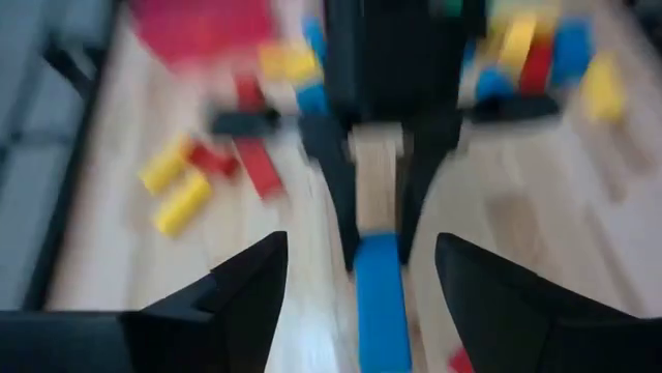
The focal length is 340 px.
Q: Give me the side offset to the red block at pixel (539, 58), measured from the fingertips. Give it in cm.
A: Right: 23.2 centimetres.
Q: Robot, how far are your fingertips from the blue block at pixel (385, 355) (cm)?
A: 7.4 centimetres.
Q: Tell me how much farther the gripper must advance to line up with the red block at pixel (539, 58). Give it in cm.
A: 32.7 centimetres.
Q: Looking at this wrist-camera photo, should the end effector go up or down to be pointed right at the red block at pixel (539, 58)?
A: Up.
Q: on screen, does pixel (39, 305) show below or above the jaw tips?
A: Below.
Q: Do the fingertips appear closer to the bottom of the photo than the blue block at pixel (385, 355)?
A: No.
